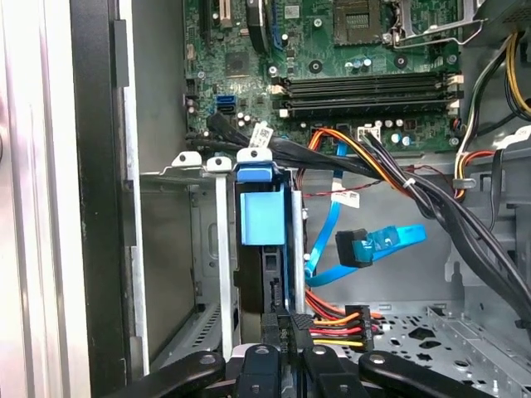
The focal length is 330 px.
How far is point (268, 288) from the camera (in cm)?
16.9
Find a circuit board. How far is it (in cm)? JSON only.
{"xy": [224, 64], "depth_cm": 30.2}
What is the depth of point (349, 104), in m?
0.28
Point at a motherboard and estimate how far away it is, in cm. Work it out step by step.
Pixel: (301, 66)
Opposite edges: (186, 77), (460, 77)
Span in the image = 460 - 186 = 274 px
True span ≈ 23.6 cm
Depth = focal length · true span / span in the image = 330 · 23.6 / 274 = 28.4 cm
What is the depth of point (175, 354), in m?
0.20
